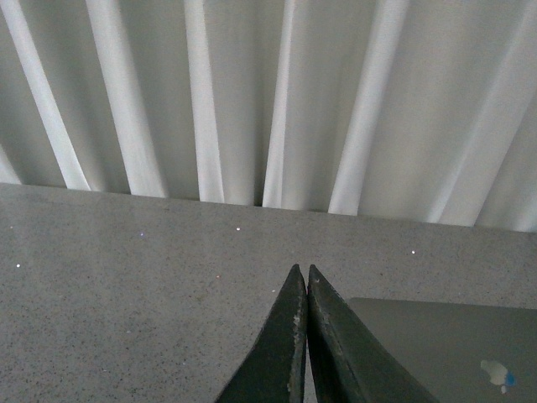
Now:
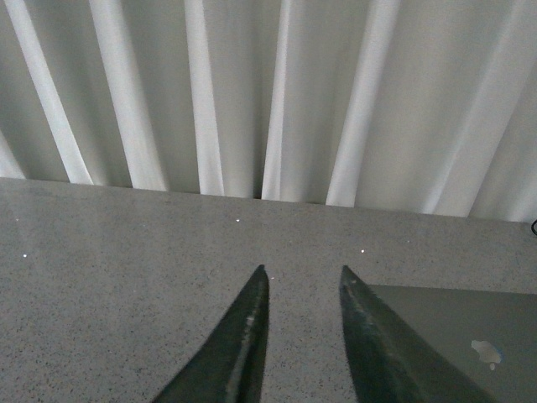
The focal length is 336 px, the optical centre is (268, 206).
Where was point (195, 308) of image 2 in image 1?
[194, 323]
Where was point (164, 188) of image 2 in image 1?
[162, 195]
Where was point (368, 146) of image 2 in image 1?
[373, 153]
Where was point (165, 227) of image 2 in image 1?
[163, 235]
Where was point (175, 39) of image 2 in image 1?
[175, 43]
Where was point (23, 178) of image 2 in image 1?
[18, 183]
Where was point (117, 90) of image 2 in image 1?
[115, 94]
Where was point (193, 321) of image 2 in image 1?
[191, 338]
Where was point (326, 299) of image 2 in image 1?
hidden
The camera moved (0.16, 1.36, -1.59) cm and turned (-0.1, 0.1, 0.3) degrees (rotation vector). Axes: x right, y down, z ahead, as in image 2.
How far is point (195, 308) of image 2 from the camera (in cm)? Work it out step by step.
Match in image 1: (194, 323)
Lens distortion: small
Without the rotation = (194, 323) rotated by (0.1, -0.1, -0.3) degrees = (194, 323)
Shift in y = 323 - 308 = 15 px
Pixels from centre = 323 - 206 = 117 px
Depth = (focal length * move down - pixels from centre * move ahead) / shift = (336 * 1.36 - 117 * (-1.59)) / 15 = (456.96 - (-186.03)) / 15 = 642.99 / 15 = 42.9 cm
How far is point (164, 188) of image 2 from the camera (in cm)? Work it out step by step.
Match in image 1: (162, 195)
Lens distortion: small
Without the rotation = (162, 195) rotated by (0.1, -0.1, -0.3) degrees = (161, 195)
Shift in y = 195 - 188 = 7 px, too small to triangulate
Depth by eye ~ 69.0 cm
